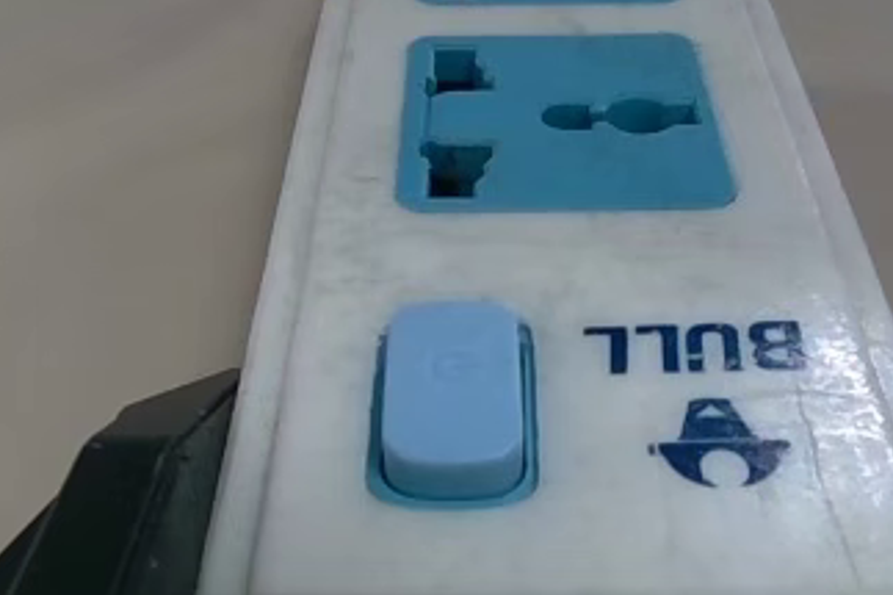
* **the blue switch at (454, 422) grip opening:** 1.1 centimetres
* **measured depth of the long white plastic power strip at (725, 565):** 7.5 centimetres
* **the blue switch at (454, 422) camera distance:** 8.0 centimetres
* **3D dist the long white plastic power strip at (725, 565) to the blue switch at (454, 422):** 2.2 centimetres
